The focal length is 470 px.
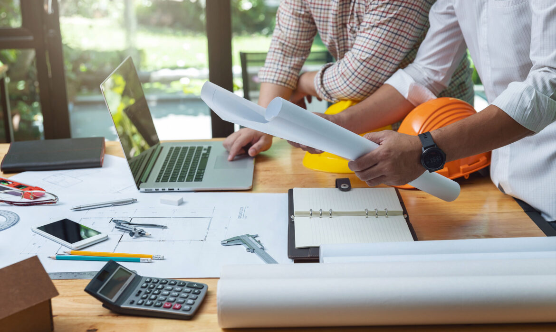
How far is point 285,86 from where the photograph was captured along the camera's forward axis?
4.87ft

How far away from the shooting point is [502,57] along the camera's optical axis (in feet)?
3.32

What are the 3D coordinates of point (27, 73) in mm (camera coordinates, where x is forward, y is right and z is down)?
(2533, -1349, -497)

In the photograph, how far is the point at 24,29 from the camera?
2371mm

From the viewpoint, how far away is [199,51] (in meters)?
2.50

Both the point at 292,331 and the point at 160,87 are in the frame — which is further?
the point at 160,87

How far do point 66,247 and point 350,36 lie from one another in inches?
37.5

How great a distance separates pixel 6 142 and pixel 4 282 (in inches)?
97.0

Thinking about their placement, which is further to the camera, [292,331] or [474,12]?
[474,12]

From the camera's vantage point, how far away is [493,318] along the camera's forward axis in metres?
0.60

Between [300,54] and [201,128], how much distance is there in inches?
53.8

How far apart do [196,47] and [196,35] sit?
0.20 ft

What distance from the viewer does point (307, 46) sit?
149cm

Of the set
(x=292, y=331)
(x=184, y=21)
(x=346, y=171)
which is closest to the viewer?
(x=292, y=331)

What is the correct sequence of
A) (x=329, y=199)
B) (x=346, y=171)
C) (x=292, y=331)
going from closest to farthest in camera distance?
(x=292, y=331), (x=329, y=199), (x=346, y=171)

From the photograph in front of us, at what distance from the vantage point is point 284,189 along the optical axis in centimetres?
112

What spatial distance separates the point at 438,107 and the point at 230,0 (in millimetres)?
1471

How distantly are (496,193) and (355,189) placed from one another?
32 cm

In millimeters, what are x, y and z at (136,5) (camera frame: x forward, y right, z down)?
(2449, -735, -834)

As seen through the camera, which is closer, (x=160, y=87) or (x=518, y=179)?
(x=518, y=179)

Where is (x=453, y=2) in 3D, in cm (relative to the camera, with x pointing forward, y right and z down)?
(113, 42, -39)

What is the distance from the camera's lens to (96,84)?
2654 mm

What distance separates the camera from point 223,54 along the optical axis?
7.62 feet
